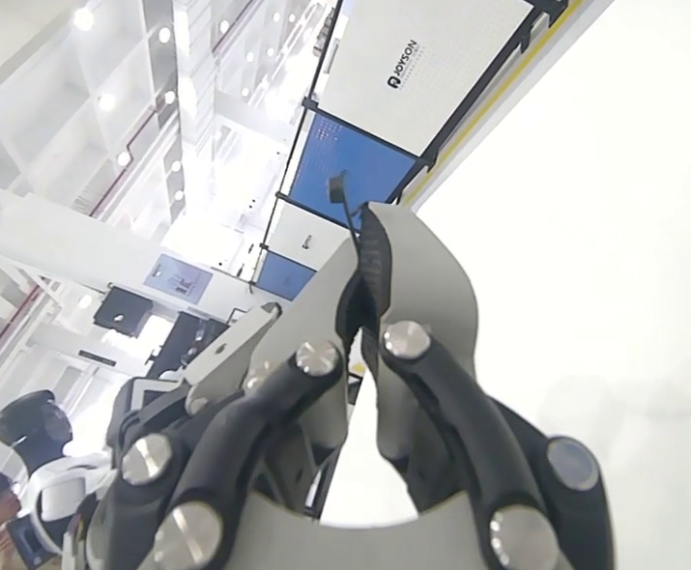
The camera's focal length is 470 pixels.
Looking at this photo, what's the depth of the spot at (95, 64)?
About 5894mm
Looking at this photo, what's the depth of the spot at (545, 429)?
About 262mm
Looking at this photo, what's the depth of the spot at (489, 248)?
About 424mm
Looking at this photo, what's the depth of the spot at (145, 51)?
About 6351mm
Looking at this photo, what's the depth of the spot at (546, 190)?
About 360mm
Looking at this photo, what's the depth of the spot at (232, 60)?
About 7361mm
